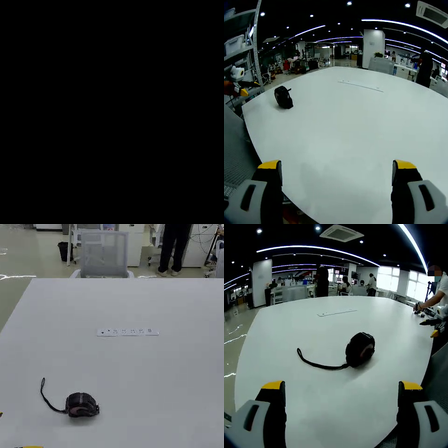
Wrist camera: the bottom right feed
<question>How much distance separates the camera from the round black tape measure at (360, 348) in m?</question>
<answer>0.229 m</answer>
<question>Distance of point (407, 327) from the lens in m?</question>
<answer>0.546 m</answer>
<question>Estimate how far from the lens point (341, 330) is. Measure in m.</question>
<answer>0.439 m</answer>
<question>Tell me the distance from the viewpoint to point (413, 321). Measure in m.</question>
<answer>0.675 m</answer>
